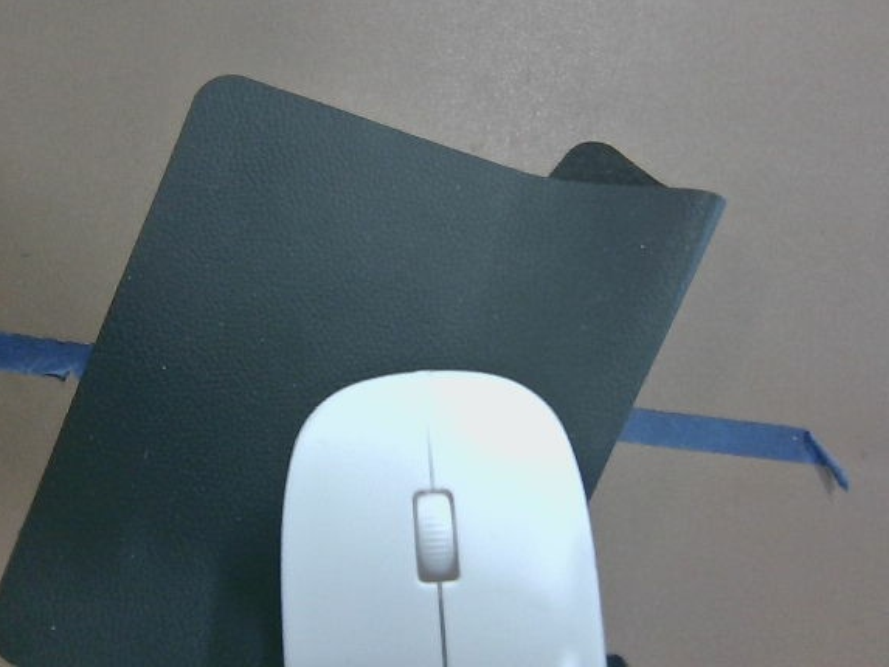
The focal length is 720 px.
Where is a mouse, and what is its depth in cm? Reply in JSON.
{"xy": [439, 549], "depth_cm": 14.3}
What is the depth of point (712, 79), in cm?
21.5
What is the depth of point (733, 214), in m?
0.209
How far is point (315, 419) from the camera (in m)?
0.156
